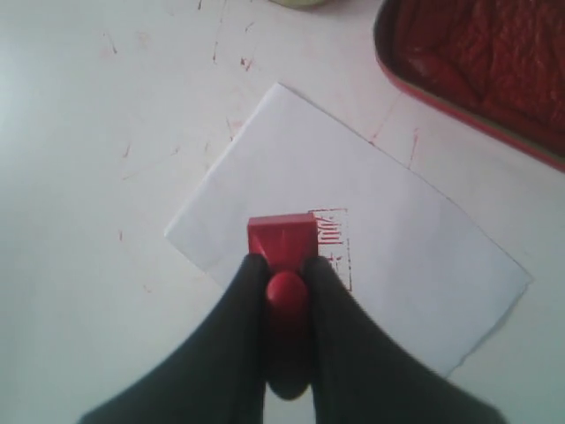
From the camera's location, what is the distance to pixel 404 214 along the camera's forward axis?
204 mm

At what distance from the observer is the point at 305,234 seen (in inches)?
4.60

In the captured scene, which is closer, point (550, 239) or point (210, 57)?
point (550, 239)

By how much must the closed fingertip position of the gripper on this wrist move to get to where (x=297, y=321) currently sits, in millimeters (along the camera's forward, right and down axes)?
(-28, 4, -5)

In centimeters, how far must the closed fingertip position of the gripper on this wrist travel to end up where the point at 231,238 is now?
11.0

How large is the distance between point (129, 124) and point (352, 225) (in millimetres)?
139

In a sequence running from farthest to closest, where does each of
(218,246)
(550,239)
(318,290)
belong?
(218,246) > (550,239) > (318,290)

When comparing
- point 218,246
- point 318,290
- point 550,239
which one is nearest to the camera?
point 318,290

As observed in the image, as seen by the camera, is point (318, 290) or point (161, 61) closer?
point (318, 290)

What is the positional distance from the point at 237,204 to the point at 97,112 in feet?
0.341

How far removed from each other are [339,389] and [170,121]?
20.2cm

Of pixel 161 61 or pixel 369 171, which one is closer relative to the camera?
pixel 369 171

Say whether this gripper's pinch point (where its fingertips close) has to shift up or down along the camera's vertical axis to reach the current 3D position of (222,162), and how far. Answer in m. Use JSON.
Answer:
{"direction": "up", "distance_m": 0.047}

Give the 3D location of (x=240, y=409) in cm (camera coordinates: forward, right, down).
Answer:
(6.1, -0.6, 3.0)

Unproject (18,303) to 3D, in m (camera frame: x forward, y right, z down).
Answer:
(0.260, -0.156, 0.066)

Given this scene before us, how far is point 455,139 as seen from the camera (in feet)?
0.658

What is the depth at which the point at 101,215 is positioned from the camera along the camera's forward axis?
0.817 feet

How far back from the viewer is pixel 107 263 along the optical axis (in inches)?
9.66

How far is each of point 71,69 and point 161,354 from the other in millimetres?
174

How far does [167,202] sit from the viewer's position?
239mm

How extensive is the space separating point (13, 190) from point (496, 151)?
0.885 ft

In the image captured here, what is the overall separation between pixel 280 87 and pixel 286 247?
13.0 cm

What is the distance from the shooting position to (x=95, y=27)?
0.858ft

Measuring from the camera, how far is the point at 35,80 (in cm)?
27.1

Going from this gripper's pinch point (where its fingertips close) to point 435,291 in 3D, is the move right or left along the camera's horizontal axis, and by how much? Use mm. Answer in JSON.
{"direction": "right", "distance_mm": 70}

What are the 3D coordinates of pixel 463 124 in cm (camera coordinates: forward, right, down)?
(20.0, 8.3, -3.1)

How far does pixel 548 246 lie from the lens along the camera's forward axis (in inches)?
7.35
